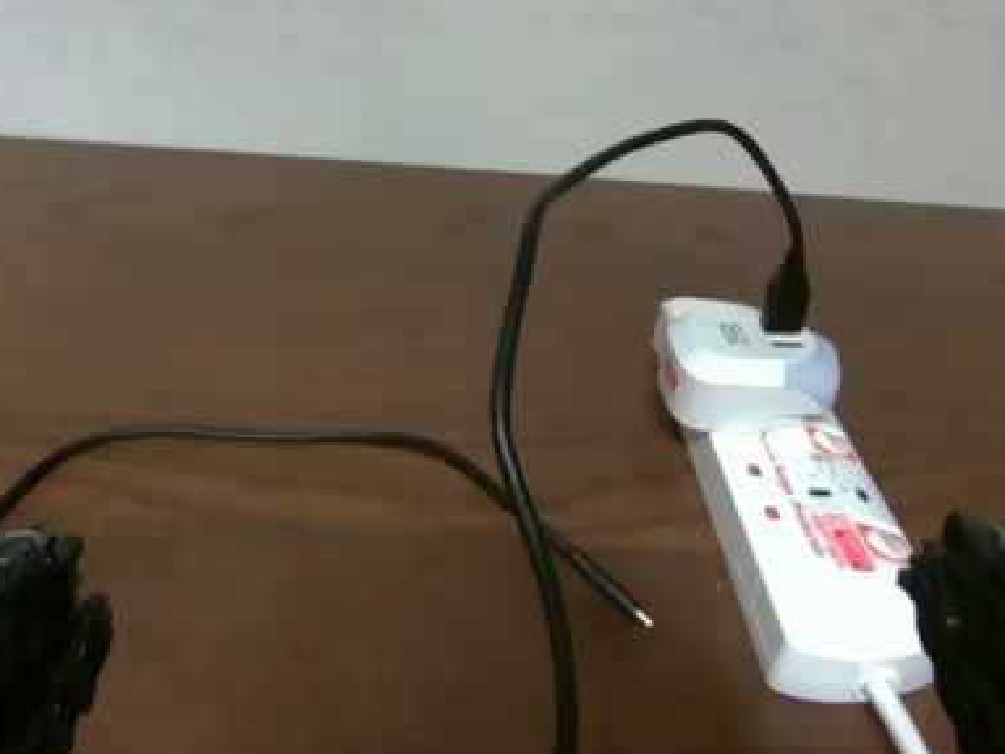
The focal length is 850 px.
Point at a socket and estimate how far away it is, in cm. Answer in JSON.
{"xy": [815, 535], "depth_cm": 29.3}
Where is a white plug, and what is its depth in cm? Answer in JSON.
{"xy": [739, 362], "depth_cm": 33.3}
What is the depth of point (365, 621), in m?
0.278
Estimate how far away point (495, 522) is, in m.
0.320
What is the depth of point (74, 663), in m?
0.091
